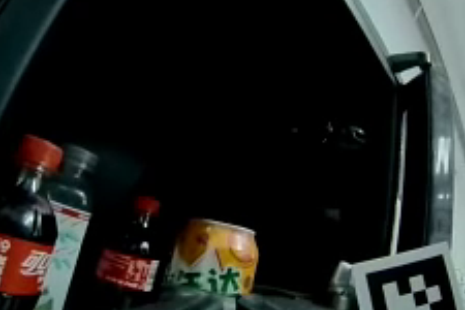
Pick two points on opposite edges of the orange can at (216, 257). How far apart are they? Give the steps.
True size ≈ 5.6 cm
Edges: (176, 249), (255, 265)
Size in pixels = √((255 − 176)² + (265 − 249)²) = 81 px
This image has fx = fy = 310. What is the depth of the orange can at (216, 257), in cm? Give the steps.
Depth = focal length × true size ÷ size in pixels = 310 × 5.6 ÷ 81 = 21.4 cm
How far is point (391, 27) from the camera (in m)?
1.670
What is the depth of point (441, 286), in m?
0.155
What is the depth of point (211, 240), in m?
0.205
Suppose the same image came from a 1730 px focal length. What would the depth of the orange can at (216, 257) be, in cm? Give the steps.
Depth = focal length × true size ÷ size in pixels = 1730 × 5.6 ÷ 81 = 119.6 cm
